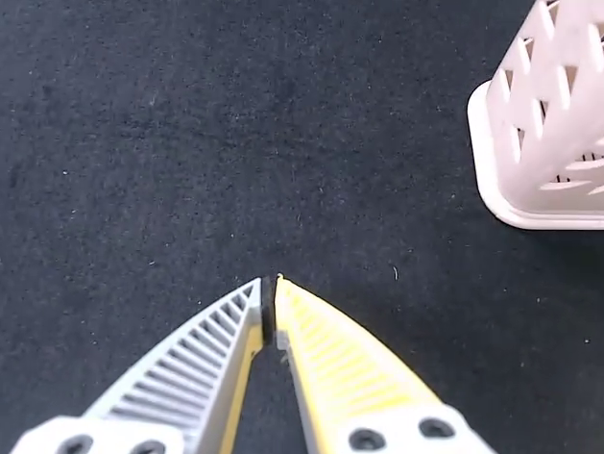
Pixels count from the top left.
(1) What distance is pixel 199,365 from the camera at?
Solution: Roughly 9.6cm.
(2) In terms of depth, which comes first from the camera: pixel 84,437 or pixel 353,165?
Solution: Pixel 84,437, I think.
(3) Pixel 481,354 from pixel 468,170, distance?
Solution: ~8.9cm
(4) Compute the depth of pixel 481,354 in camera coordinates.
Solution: Maybe 17.7cm.
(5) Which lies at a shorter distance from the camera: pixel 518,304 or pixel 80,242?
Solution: Looks like pixel 518,304.
